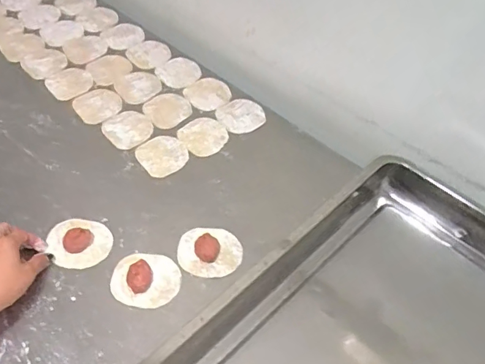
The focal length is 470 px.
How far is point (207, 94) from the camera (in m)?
0.827
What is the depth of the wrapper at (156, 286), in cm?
58.7
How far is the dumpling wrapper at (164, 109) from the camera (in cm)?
80.0
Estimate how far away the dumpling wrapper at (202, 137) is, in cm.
76.0
